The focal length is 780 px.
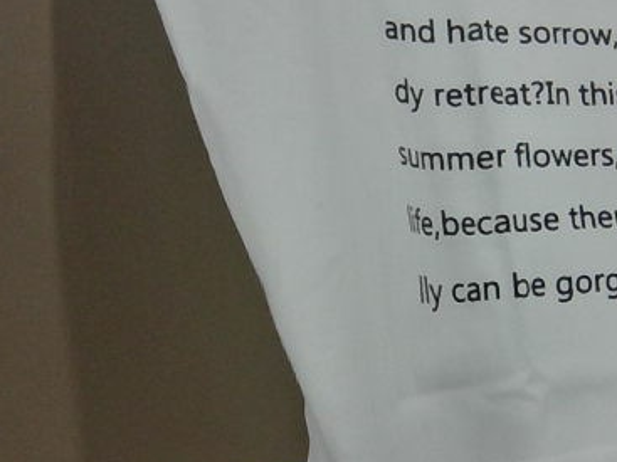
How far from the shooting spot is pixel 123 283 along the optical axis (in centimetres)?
24.3

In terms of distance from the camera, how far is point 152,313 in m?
0.243

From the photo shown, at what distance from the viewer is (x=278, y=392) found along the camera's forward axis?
247mm

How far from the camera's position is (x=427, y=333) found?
24.9 centimetres

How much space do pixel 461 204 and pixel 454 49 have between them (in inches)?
2.05

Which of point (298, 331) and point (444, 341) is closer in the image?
point (298, 331)

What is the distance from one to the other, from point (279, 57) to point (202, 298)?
7.9 centimetres

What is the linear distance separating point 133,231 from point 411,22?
113 mm

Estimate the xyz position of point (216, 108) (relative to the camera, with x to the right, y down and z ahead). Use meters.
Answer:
(-0.024, -0.033, 0.208)

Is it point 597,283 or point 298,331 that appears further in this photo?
point 597,283

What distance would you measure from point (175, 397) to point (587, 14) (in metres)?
0.190

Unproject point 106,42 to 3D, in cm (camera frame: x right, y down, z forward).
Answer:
(-6.4, -6.0, 24.9)

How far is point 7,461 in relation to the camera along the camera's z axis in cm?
23.3

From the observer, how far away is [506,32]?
0.863 ft

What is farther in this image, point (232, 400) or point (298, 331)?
point (232, 400)

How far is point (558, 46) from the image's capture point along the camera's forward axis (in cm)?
26.6

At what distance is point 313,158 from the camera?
0.701 ft

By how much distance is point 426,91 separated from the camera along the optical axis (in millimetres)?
256

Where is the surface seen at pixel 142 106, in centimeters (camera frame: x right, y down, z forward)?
(-5.3, -3.9, 24.9)

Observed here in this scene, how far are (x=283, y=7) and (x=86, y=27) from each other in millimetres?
66
